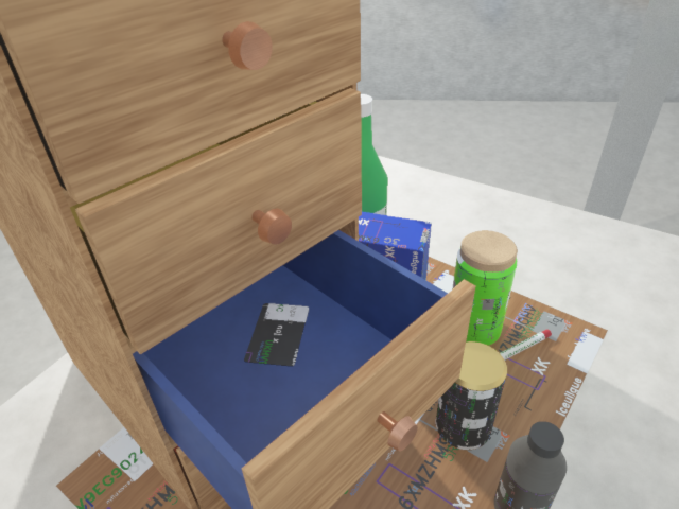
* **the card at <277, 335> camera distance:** 58 cm
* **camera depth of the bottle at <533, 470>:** 49 cm
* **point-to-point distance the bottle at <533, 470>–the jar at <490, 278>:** 24 cm
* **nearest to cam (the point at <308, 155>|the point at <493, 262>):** The point at <308, 155>
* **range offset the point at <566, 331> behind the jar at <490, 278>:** 11 cm
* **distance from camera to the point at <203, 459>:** 43 cm
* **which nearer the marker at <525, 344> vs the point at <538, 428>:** The point at <538, 428>
